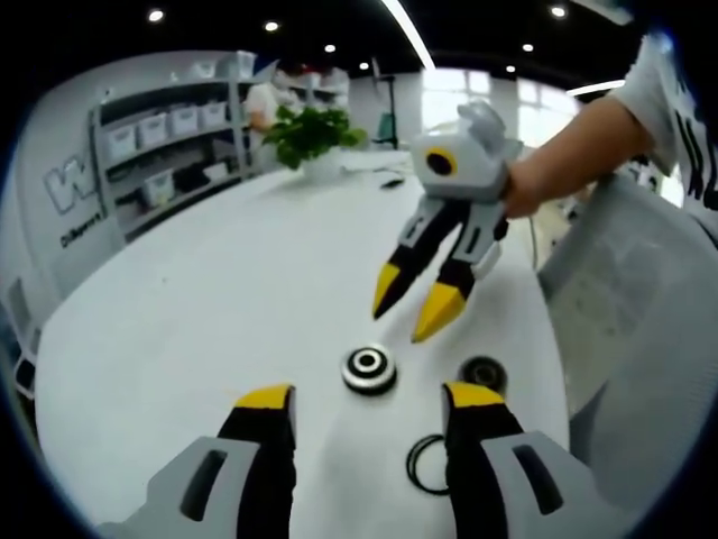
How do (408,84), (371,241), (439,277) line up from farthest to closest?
(408,84) > (371,241) > (439,277)

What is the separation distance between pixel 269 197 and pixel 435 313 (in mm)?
718

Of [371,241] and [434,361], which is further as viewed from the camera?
[371,241]

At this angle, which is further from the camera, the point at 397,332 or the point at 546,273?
the point at 546,273

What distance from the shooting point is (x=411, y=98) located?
11.857ft

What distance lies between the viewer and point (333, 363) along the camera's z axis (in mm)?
193

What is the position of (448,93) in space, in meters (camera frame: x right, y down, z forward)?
(1.545, -3.360, 3.272)

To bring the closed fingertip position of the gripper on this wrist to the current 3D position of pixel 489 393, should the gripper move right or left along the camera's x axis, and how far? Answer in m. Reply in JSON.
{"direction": "right", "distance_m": 0.052}

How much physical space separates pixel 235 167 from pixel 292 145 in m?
2.078

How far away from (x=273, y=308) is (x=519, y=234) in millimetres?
439

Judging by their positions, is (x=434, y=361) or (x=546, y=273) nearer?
(x=434, y=361)

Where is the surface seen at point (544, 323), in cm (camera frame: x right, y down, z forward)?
(19.7, 5.3, 20.3)

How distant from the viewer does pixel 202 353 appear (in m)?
0.199

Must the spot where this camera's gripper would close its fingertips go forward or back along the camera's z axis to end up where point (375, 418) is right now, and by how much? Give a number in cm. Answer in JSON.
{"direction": "forward", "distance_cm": 3.4}

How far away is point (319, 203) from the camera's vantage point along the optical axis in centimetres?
58.0

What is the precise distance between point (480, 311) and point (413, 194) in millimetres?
443

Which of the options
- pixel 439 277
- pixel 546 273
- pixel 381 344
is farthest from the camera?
pixel 546 273

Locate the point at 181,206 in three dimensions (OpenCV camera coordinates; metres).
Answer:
(-1.844, -0.696, 1.800)

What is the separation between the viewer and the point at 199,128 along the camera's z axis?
147.6 centimetres

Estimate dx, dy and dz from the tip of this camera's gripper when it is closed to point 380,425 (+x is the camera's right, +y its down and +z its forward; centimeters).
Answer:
(0.8, 4.7, 2.9)

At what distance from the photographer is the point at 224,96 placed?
1.716 metres

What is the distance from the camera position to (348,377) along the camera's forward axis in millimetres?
161

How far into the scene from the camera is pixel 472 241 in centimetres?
17.2

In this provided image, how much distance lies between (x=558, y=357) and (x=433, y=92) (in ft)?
16.043

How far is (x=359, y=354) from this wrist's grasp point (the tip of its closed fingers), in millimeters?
62

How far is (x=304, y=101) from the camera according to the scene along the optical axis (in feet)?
9.081

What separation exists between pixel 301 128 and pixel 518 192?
0.710 metres
